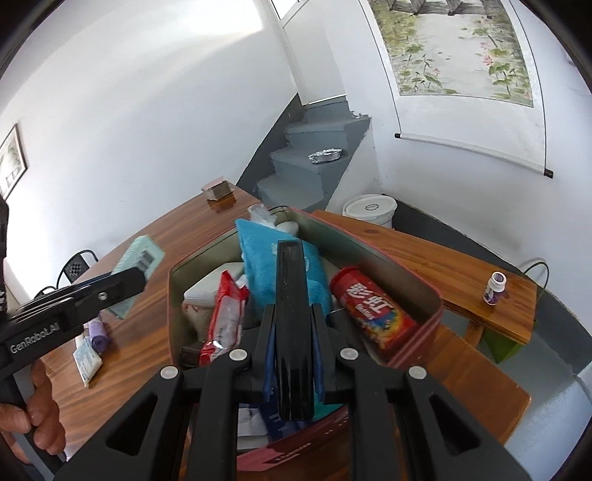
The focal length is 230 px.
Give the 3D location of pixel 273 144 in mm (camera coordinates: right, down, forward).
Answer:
(-155, -986, 1883)

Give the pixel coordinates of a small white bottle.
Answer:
[494, 288]

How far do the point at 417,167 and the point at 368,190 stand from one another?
41.6 centimetres

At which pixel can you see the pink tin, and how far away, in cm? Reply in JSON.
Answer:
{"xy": [418, 281], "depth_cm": 13.4}

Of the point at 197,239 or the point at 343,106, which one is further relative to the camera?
the point at 343,106

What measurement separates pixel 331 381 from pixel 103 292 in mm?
134

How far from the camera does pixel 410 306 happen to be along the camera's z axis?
15.2cm

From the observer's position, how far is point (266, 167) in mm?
1957

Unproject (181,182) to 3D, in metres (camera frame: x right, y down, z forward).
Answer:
(-0.931, -0.603, 1.721)

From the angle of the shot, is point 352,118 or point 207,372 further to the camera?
point 352,118

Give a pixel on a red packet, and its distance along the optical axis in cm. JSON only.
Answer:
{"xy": [224, 311], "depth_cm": 16.0}

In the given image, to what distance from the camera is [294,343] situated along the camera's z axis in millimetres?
93

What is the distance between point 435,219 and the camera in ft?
3.357

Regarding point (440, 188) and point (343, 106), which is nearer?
point (440, 188)

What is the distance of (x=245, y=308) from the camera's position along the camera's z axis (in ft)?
0.565

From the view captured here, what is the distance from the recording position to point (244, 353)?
3.09 inches

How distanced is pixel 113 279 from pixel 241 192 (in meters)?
0.545

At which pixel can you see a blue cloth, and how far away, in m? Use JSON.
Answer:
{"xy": [266, 252], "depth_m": 0.199}

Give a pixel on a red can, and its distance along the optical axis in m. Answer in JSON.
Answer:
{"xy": [374, 311], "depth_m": 0.158}

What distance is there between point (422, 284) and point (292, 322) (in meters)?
0.091

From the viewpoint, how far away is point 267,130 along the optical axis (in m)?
1.799
